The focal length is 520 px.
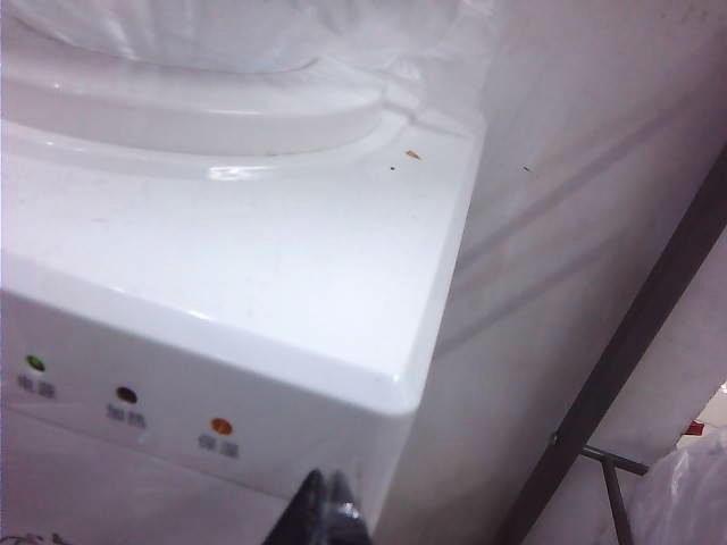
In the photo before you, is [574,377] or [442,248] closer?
[442,248]

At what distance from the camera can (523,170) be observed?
1.227 feet

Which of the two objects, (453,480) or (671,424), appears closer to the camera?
(671,424)

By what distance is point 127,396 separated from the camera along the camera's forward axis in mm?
122

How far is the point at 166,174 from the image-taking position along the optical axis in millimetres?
162

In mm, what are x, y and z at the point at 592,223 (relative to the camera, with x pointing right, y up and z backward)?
(162, 35, -378)

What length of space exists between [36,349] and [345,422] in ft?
0.244

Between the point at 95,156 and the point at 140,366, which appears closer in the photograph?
the point at 140,366

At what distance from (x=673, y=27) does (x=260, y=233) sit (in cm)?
30.0

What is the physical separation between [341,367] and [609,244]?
1.080 ft

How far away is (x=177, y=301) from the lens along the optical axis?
11.6cm

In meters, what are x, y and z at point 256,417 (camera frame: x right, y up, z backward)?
(-0.026, -0.033, -0.117)

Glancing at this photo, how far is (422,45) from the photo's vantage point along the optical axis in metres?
0.210

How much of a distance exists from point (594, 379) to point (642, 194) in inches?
6.08

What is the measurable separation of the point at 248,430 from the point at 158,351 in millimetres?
27

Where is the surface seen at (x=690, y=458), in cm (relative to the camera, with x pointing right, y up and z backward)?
(23.5, -13.8, -38.0)

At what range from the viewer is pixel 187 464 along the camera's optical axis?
12.9cm

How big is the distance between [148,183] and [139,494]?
8.8 cm

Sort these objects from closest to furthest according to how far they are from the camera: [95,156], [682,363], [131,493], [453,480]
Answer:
[131,493]
[95,156]
[682,363]
[453,480]

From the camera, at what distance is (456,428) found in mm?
508

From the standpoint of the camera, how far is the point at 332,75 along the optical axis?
0.218m

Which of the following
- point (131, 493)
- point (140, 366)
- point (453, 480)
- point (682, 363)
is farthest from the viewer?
point (453, 480)

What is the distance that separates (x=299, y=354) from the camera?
112 millimetres
